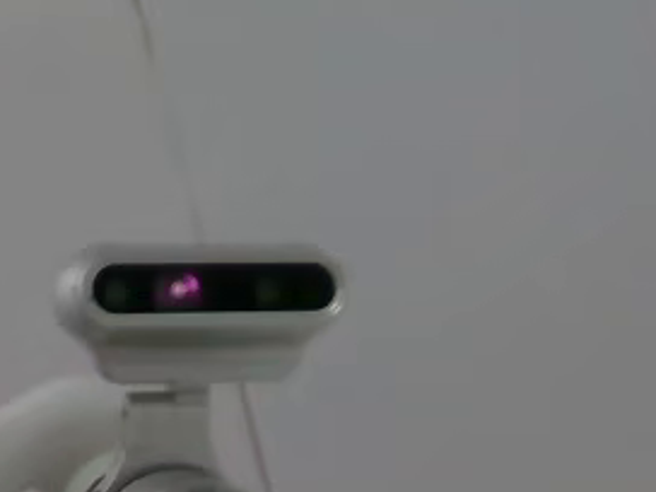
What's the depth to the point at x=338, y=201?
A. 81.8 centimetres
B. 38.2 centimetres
A
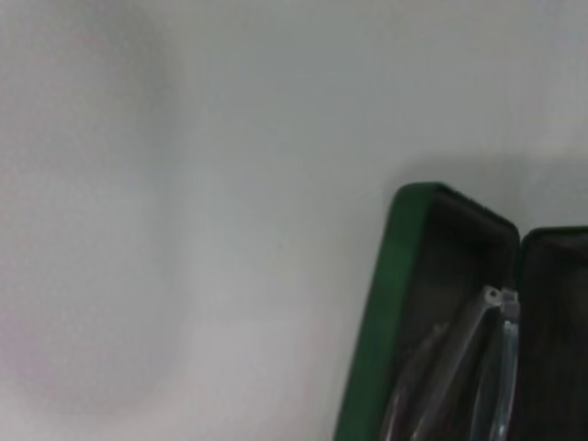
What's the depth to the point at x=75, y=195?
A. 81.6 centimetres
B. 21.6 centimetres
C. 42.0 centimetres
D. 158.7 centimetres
B
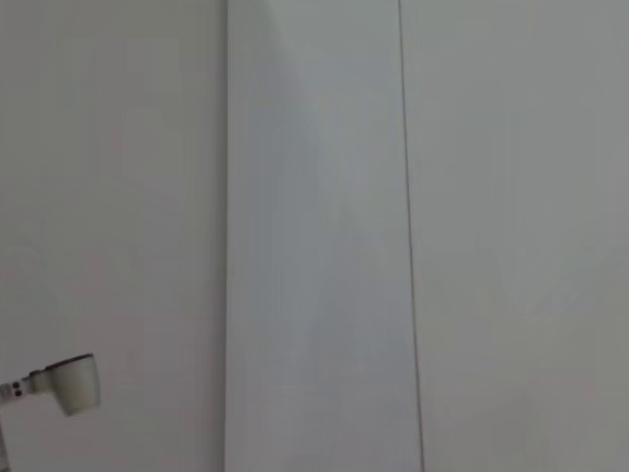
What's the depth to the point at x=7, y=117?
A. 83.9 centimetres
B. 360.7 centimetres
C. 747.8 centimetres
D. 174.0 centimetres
A
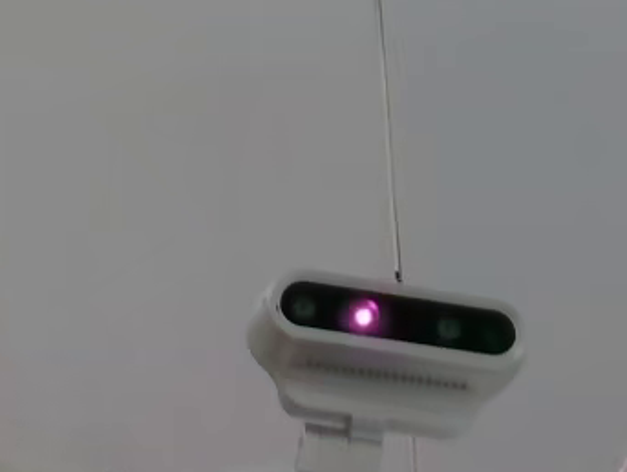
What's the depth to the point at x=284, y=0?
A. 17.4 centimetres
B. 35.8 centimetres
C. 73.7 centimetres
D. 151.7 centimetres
C
